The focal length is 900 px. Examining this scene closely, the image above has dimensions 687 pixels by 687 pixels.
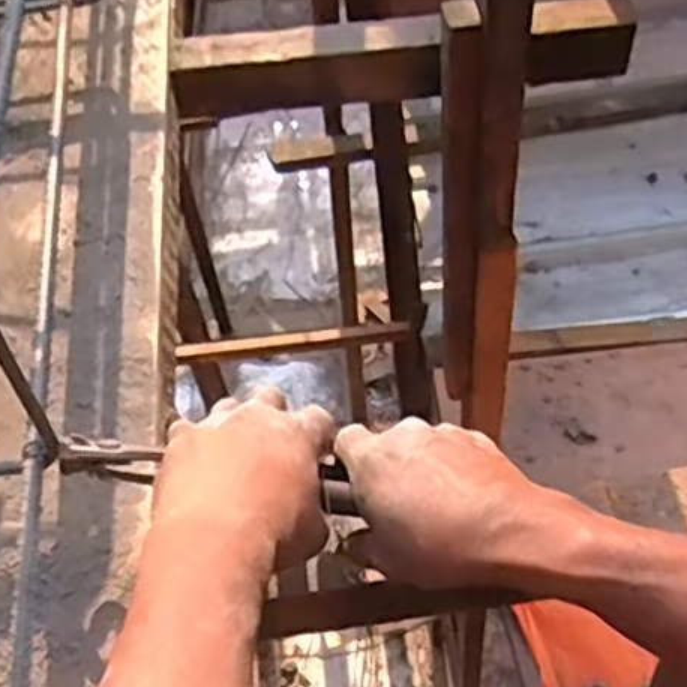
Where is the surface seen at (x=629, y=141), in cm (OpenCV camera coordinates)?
(73.0, -51.3, 234.3)

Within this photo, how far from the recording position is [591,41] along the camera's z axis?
88.2 centimetres

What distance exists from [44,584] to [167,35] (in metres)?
0.58

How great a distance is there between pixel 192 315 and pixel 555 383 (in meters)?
1.26

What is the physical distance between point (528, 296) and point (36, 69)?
4.671 feet

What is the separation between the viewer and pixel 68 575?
0.54 metres

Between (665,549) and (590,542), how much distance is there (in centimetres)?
3.3

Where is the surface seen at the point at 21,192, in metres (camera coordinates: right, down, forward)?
(-0.274, -0.127, 0.776)

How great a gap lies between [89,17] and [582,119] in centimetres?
170.5

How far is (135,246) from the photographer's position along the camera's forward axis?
28.13 inches

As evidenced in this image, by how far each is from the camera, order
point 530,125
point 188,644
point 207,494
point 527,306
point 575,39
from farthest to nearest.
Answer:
1. point 530,125
2. point 527,306
3. point 575,39
4. point 207,494
5. point 188,644

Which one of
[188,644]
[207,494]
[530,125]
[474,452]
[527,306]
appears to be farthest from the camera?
[530,125]

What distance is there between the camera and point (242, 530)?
0.40 metres

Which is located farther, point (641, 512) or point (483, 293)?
point (483, 293)

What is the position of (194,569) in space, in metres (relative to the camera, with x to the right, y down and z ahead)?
(-0.063, 0.095, 0.373)

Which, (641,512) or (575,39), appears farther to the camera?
(575,39)

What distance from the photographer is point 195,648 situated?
1.114 ft

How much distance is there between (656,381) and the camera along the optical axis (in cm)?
183.8

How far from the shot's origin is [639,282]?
2113 mm

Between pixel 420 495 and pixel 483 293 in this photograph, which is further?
pixel 483 293

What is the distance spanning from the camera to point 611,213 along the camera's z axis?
221.1 cm

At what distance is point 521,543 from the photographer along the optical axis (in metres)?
0.41

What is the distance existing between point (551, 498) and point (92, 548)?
29.0 centimetres
